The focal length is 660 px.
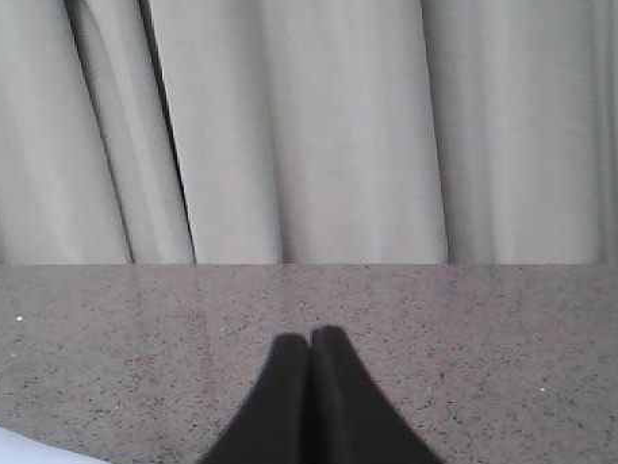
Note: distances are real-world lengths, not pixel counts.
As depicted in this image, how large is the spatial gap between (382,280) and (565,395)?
0.705 feet

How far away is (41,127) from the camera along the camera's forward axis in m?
0.69

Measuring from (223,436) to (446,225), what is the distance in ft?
1.89

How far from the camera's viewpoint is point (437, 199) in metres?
0.62

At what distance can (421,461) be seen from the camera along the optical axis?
0.07 m

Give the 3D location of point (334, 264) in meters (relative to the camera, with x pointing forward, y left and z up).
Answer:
(0.670, -0.026, -0.033)

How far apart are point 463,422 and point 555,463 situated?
0.06 metres

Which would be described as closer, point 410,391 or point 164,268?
point 410,391

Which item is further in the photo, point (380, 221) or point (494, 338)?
point (380, 221)

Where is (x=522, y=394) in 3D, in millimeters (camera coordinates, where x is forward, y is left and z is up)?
(441, -140, -106)

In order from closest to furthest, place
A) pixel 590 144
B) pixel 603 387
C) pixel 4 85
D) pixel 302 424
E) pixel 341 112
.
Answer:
pixel 302 424 < pixel 603 387 < pixel 590 144 < pixel 341 112 < pixel 4 85

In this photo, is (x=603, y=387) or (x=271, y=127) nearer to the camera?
(x=603, y=387)

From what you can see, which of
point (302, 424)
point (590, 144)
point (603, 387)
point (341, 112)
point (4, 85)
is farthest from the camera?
point (4, 85)

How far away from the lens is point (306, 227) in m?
0.68

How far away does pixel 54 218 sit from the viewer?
72.6 centimetres

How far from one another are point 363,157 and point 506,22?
0.17 m

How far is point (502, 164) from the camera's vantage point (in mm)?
596

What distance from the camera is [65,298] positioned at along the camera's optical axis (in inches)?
25.68

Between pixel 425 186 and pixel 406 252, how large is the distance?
69 millimetres

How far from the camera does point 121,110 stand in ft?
2.20

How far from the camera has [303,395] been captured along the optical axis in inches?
3.61

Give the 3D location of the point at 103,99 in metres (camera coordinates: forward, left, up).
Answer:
(0.675, 0.211, 0.136)

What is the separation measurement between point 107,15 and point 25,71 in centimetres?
11.3
